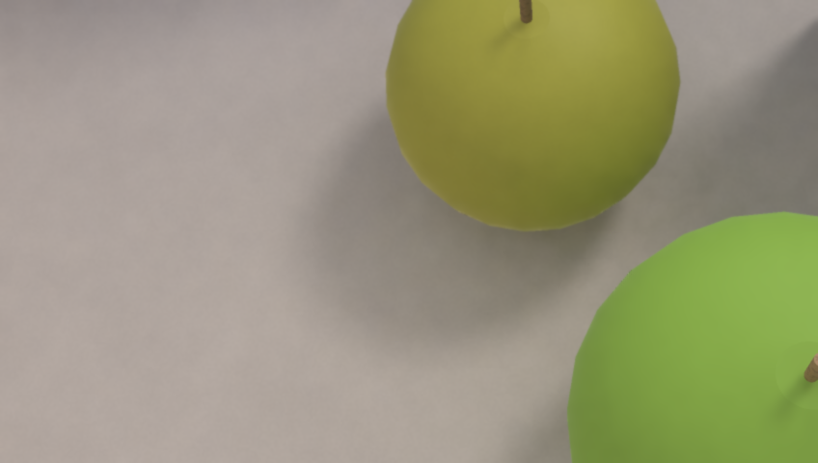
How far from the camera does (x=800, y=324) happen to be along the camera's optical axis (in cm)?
22.7

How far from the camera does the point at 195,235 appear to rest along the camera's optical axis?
329 mm

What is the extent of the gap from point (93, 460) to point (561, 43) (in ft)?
0.482

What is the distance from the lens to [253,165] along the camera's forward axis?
1.095 feet

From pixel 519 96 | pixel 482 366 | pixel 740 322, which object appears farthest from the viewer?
pixel 482 366

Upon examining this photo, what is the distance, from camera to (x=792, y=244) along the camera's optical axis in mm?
238

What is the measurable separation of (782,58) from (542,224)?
8.4 centimetres

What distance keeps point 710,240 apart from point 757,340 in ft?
0.087

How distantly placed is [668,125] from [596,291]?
4.7 centimetres

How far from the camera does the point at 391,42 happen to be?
0.341 m

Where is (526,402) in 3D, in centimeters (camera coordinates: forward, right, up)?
(30.4, 2.7, -4.0)

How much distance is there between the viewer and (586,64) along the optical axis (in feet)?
0.880

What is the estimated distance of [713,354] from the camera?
22.8 centimetres

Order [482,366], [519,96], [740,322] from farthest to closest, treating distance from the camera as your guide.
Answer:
[482,366]
[519,96]
[740,322]

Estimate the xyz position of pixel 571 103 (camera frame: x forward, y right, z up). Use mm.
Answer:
(268, 33, 26)

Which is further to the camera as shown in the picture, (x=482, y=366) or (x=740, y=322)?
(x=482, y=366)

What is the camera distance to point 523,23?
0.886 feet

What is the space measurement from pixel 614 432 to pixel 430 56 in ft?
0.292

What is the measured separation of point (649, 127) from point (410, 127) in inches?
2.00

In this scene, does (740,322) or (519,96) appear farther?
(519,96)

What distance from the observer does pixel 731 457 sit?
8.77 inches

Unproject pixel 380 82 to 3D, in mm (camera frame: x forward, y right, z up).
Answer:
(338, -7, 38)

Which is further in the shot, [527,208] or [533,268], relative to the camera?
[533,268]
